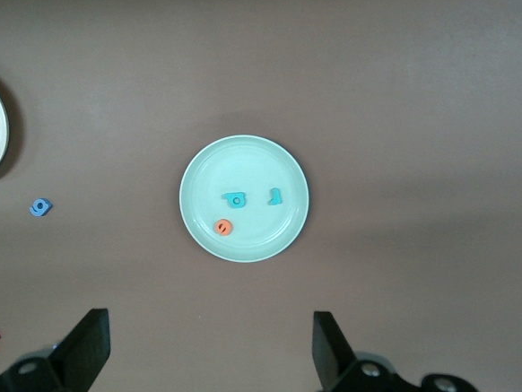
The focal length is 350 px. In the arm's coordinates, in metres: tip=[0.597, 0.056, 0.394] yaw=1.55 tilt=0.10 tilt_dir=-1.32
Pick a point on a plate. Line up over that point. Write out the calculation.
Plate: at (244, 191)
Where the gripper would land: (251, 194)
Error right in the image ≈ -0.010 m
Error up in the image ≈ 0.006 m
Image right, in the arm's axes = (cos(yaw), sin(yaw)) = (cos(1.55), sin(1.55)) = (0.021, 1.000)
Image up, in the arm's axes = (-sin(yaw), cos(yaw)) = (-1.000, 0.021)
Move = error right × image right + error up × image up = -0.010 × (0.021, 1.000) + 0.006 × (-1.000, 0.021) = (-0.006, -0.010) m
New position = tip + move = (0.597, 0.056) + (-0.006, -0.010) = (0.591, 0.046) m
Distance to move = √((-0.006)² + (-0.010)²) = 0.012 m
Lined up to begin with (within 0.02 m)? 0.012 < 0.02, so yes
